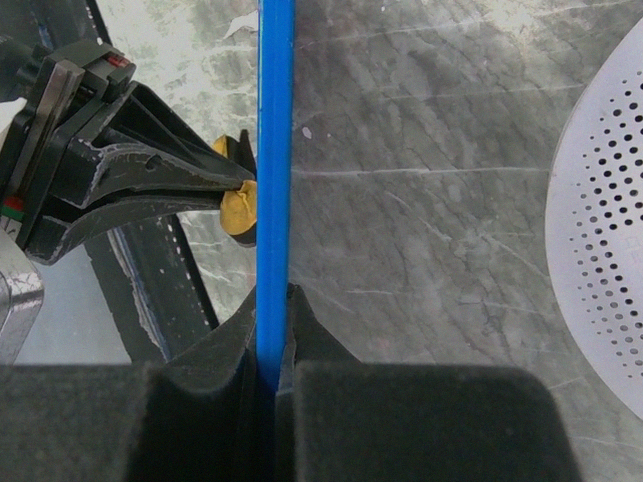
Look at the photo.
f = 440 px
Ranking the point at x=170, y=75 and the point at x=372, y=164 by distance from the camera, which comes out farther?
the point at x=170, y=75
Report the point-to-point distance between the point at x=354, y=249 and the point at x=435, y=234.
0.052 metres
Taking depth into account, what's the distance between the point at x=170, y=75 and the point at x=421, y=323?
0.250 metres
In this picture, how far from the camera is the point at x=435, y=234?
0.255 metres
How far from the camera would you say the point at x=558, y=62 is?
0.211 metres
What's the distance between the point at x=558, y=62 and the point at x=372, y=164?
0.105 metres
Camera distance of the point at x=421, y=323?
0.270 metres
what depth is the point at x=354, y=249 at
0.280 metres
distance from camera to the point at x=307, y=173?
0.284 metres
